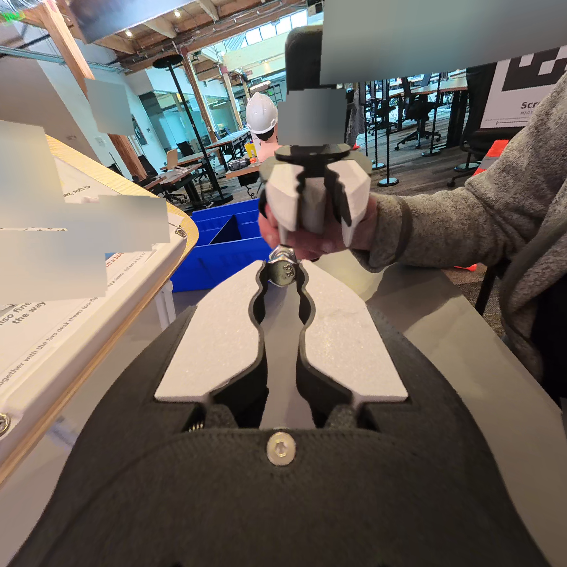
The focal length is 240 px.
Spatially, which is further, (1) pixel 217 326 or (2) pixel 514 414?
(2) pixel 514 414

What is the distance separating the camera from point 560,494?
164 millimetres

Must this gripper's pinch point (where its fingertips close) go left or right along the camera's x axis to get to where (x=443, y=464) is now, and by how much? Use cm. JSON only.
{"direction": "right", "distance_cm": 3.4}

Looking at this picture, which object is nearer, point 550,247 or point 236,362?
point 236,362

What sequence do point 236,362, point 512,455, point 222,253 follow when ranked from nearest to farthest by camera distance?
point 236,362, point 512,455, point 222,253

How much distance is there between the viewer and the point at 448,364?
0.253 m

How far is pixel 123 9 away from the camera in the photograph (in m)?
3.094

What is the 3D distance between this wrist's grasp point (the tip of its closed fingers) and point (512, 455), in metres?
0.234

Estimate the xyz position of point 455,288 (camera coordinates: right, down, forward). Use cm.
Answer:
(24.0, 0.6, 33.2)

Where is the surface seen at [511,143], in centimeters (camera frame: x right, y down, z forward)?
(29.1, -17.9, 30.4)

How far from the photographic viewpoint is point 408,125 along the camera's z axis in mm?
4971

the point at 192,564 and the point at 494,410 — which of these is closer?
the point at 192,564

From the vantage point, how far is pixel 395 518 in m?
0.040

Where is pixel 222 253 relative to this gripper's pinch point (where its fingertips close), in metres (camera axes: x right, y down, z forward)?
(-0.105, -0.041, 0.270)

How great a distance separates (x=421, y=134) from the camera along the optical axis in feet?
13.324

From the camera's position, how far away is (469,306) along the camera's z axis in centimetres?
30.1

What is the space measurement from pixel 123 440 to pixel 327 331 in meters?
0.061

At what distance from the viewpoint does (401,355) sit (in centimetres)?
7.4

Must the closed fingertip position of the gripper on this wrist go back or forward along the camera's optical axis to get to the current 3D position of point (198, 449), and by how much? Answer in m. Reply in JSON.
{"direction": "back", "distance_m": 0.094}

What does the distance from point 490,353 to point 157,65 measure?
4471mm

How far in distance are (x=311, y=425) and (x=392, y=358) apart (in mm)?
203

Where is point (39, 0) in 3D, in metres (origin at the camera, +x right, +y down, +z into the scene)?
(-2.745, -3.191, 2.679)

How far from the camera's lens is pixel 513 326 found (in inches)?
10.78

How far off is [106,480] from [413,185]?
10.954ft

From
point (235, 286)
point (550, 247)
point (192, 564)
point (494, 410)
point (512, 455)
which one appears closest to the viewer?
point (192, 564)

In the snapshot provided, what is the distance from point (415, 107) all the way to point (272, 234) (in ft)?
16.565

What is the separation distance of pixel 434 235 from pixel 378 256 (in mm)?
80
